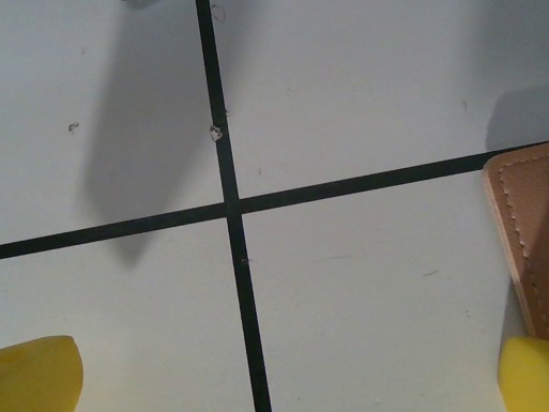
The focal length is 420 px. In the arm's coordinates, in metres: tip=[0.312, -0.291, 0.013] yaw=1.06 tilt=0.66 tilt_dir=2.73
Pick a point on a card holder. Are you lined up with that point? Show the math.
Card holder: at (540, 256)
Going straight down, the gripper lands at: (290, 353)
Error right in the image ~ 0.058 m
Error up in the image ~ 0.022 m
Image right, in the arm's axes = (cos(yaw), sin(yaw)) = (cos(1.06), sin(1.06)) = (0.489, 0.872)
Image up, in the arm's axes = (-sin(yaw), cos(yaw)) = (-0.872, 0.489)
Move = error right * image right + error up * image up = 0.058 * (0.489, 0.872) + 0.022 * (-0.872, 0.489) = (0.009, 0.061) m
Goal = tip + move = (0.312, -0.291) + (0.009, 0.061) = (0.321, -0.230) m
Length of the move = sqrt(0.009**2 + 0.061**2) = 0.062 m
Lined up (within 0.02 m)? 0.062 >= 0.02, so no
